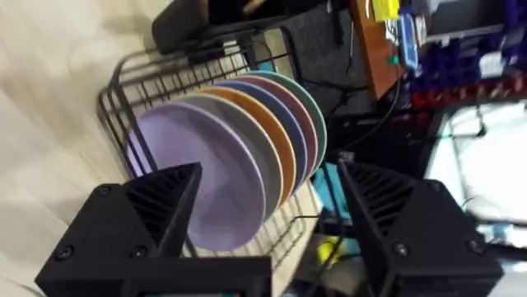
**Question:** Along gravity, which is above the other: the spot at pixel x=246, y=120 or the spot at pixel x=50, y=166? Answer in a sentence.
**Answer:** It's the spot at pixel x=246, y=120.

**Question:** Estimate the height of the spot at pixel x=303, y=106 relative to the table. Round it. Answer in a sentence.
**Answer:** Its height is 17 centimetres.

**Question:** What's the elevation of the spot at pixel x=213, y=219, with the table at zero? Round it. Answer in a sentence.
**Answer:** Its height is 12 centimetres.

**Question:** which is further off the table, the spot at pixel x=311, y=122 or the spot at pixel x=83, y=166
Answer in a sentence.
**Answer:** It's the spot at pixel x=311, y=122.

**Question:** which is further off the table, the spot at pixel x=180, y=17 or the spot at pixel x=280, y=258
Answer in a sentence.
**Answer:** It's the spot at pixel x=180, y=17.

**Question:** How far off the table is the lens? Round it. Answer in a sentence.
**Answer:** The camera is at 36 centimetres.

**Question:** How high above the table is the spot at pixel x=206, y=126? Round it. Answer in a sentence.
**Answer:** Its height is 14 centimetres.

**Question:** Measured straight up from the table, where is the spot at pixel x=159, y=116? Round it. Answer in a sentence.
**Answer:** Its height is 9 centimetres.

